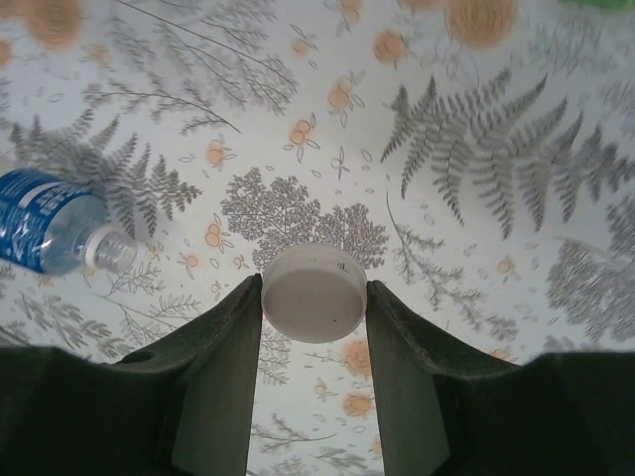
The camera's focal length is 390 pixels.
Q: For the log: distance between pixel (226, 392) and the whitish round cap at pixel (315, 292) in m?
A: 0.06 m
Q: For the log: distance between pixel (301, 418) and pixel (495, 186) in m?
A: 0.22 m
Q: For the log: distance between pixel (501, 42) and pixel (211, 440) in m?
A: 0.26 m
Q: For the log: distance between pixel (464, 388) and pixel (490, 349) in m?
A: 0.25 m
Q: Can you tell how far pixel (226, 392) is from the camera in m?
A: 0.09 m
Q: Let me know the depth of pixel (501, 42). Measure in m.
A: 0.24 m
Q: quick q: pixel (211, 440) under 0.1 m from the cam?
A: yes
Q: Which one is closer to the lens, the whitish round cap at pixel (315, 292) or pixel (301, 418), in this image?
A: the whitish round cap at pixel (315, 292)
